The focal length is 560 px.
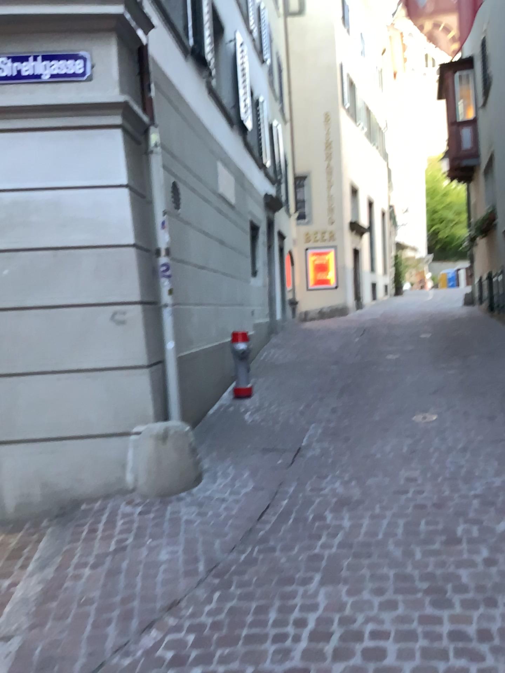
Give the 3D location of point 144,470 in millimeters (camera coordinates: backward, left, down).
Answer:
(-3783, 716, 949)

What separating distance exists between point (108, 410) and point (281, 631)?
2132 mm

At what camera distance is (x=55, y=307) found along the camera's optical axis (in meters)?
3.95

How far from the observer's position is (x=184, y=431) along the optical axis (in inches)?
156

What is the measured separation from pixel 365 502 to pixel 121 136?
3.01 metres

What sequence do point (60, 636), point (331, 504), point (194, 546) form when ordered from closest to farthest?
point (60, 636)
point (194, 546)
point (331, 504)

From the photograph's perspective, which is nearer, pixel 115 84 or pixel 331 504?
pixel 331 504

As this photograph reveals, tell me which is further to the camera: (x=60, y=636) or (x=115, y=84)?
(x=115, y=84)

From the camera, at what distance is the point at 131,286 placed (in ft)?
13.1

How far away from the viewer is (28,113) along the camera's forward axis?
385cm

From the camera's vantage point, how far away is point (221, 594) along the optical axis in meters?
2.66

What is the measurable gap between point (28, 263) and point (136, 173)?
100cm

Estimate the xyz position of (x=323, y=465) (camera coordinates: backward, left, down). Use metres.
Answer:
(-4.26, -0.55, 1.03)

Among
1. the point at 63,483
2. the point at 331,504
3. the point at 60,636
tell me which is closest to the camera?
the point at 60,636

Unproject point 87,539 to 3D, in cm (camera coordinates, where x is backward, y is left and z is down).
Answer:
(-339, 99, 126)

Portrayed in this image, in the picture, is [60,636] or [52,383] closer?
[60,636]

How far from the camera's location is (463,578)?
2506 millimetres

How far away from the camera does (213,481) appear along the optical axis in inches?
161

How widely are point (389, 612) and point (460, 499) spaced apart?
47.7 inches

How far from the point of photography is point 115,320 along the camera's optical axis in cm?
399

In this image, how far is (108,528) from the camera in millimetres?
3492

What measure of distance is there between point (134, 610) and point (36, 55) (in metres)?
3.56

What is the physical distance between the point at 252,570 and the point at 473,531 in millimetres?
1160
